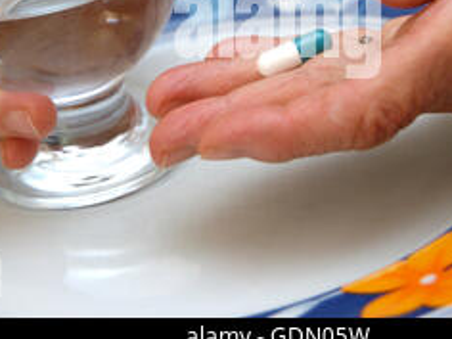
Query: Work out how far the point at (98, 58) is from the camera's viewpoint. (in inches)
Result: 13.8 inches.
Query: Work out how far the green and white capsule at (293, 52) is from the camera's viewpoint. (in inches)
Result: 14.1 inches.
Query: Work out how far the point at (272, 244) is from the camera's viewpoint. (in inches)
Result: 13.1 inches.
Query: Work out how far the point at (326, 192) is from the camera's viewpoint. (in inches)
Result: 13.6 inches.
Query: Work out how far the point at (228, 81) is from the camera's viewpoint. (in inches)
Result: 14.2 inches.
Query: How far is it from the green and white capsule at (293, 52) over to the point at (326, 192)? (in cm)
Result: 3.6 centimetres.
